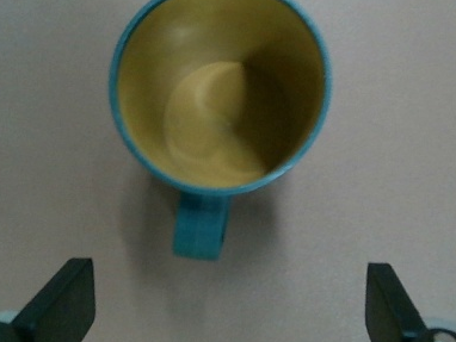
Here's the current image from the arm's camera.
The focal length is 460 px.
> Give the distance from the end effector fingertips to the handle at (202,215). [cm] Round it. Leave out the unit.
3
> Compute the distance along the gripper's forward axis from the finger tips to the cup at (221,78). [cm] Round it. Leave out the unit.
11
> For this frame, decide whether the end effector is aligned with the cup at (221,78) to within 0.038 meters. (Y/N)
N
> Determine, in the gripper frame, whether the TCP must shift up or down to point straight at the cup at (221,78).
up
